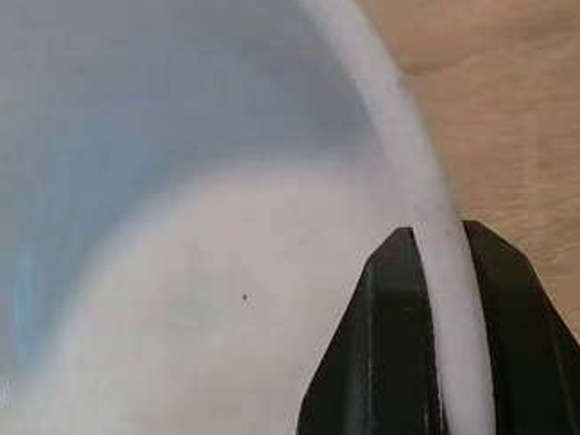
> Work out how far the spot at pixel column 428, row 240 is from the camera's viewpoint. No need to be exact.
7 centimetres
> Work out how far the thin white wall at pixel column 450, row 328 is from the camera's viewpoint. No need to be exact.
7 centimetres
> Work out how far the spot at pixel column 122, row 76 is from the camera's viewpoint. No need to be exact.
14 centimetres
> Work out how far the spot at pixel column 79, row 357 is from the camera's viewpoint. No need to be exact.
15 centimetres
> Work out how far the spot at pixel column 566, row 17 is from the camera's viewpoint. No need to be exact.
25 centimetres
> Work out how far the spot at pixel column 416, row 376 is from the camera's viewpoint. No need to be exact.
7 centimetres
